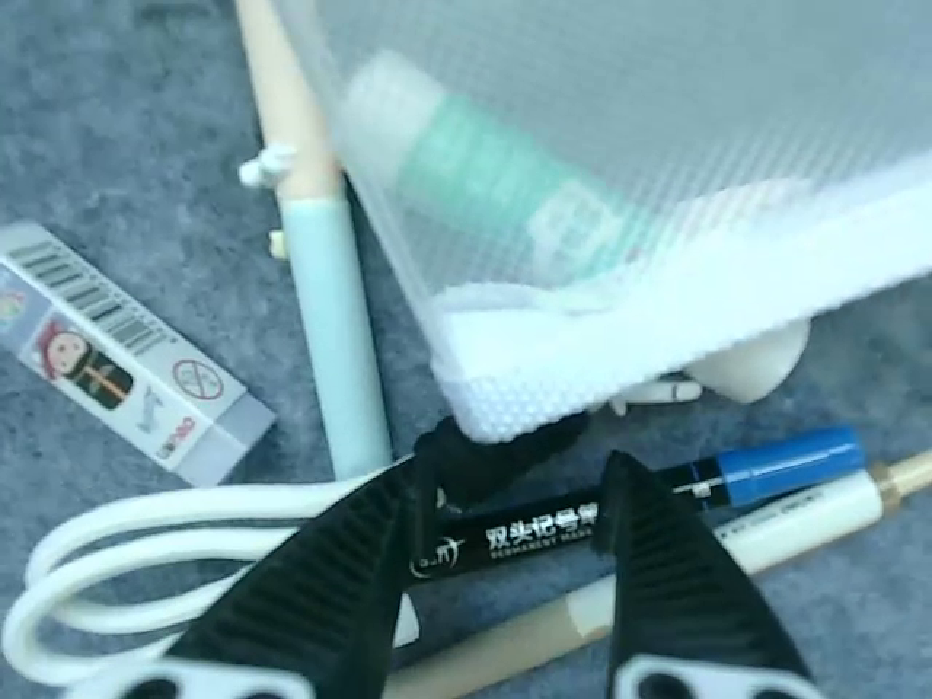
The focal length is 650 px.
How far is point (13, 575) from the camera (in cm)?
15.8
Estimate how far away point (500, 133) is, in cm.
11.0
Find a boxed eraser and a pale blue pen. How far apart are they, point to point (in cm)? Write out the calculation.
Boxed eraser: at (76, 328), depth: about 11.6 cm
Pale blue pen: at (299, 166), depth: about 10.9 cm
Gap across the image: about 4.9 cm
Depth gap = 11.6 - 10.9 = 0.7 cm
Straight-line distance = sqrt(gap across the image^2 + depth gap^2) = sqrt(4.9^2 + 0.7^2) = 4.9 cm
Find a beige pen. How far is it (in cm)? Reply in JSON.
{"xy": [813, 517], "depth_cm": 12.3}
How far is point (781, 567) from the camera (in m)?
0.137
